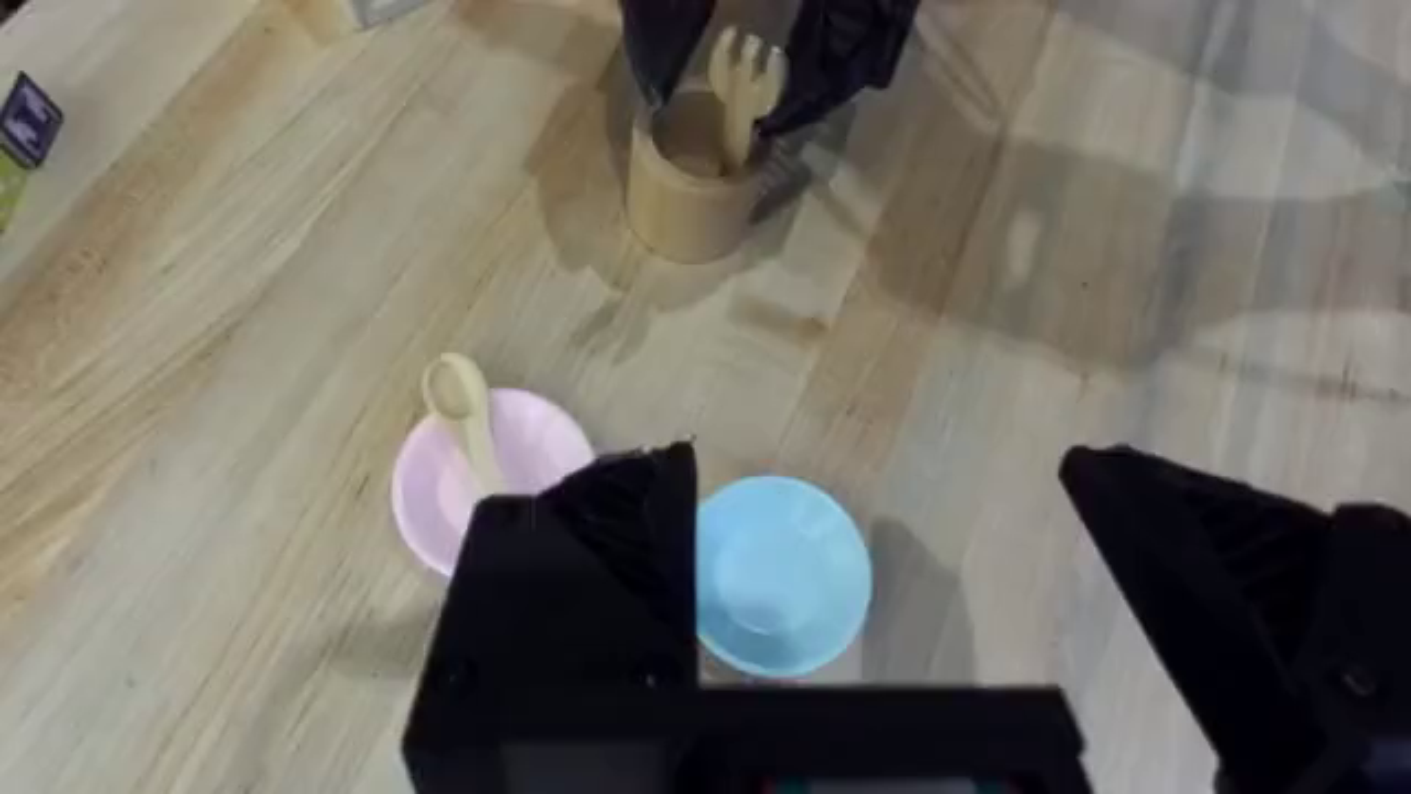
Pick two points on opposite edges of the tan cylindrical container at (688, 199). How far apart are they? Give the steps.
Actual size ≈ 7.4 cm
Edges: (693, 87), (693, 261)
Apparent size = 261 − 87 = 174 px
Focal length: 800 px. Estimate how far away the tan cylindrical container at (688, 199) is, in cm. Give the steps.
Distance from the camera = focal length × actual size / apparent size = 800 × 7.4 / 174 = 34.0 cm
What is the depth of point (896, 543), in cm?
34.1
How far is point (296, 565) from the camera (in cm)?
30.7
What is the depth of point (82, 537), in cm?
30.1
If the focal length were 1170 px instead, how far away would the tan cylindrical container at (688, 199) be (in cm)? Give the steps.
Distance from the camera = focal length × actual size / apparent size = 1170 × 7.4 / 174 = 49.8 cm
